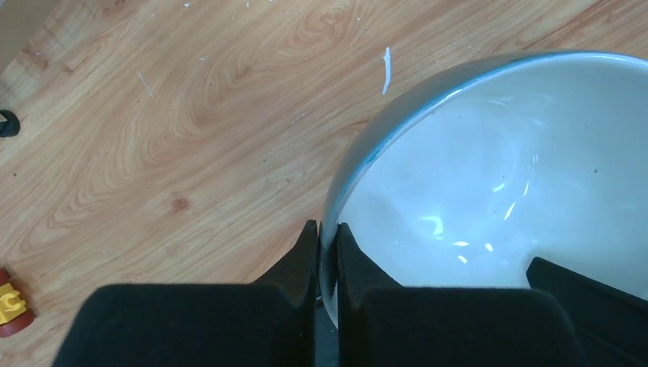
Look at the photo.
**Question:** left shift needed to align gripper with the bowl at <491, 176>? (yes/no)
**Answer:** No

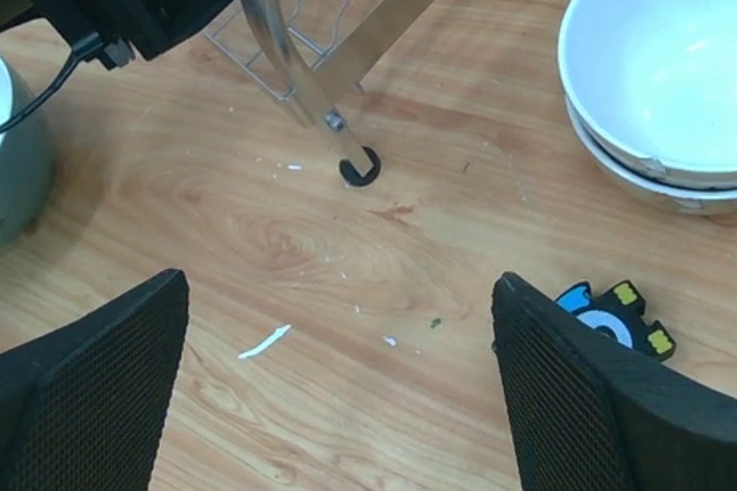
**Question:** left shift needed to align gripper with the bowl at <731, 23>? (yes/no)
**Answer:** No

